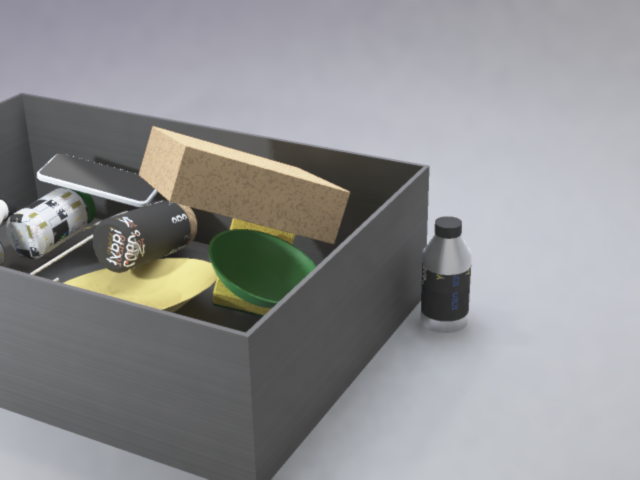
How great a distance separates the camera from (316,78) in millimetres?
1997

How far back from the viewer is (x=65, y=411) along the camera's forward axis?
102.2 cm

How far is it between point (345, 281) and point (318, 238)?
68 mm

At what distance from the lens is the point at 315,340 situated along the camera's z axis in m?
0.99

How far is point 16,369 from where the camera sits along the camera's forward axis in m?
1.03

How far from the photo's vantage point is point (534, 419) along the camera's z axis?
3.402ft

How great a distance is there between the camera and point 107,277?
1.28 m

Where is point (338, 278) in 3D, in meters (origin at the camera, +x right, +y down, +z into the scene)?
(0.018, 0.037, 1.011)

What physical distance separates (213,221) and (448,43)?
39.47 inches

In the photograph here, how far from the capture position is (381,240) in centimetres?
109.3

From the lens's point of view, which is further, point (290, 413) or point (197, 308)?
point (197, 308)

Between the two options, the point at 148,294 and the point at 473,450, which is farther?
the point at 148,294

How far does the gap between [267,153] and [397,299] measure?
0.820 ft

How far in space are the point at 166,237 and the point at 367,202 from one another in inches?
9.86

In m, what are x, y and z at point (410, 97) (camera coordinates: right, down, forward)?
(0.164, -0.258, 1.892)

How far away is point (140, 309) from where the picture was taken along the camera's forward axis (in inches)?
35.89

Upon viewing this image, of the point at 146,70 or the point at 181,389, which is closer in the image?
the point at 181,389

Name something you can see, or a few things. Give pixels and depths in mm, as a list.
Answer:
- box (242, 186): 1034 mm
- bottle (446, 278): 1150 mm
